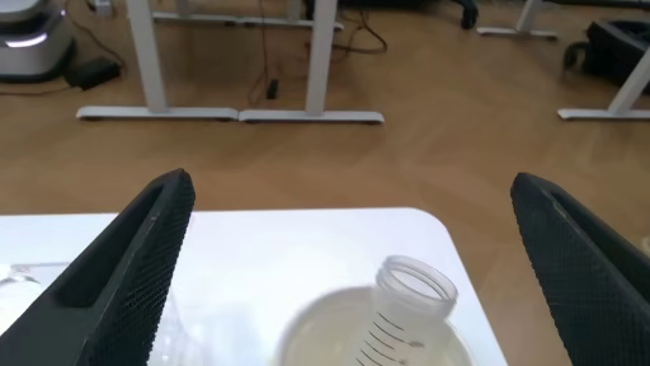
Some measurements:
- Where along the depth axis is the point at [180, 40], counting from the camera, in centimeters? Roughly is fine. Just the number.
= 210
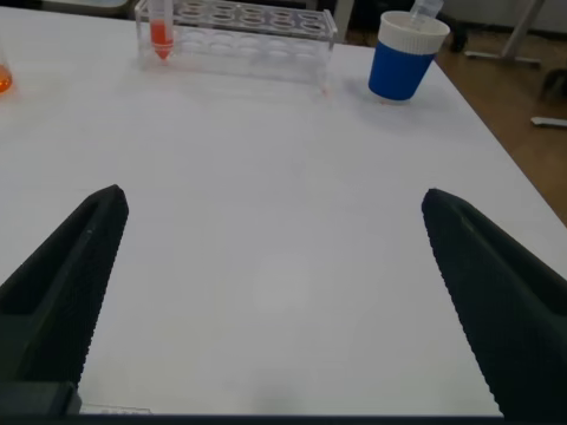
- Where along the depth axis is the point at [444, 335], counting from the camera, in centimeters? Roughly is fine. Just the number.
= 26
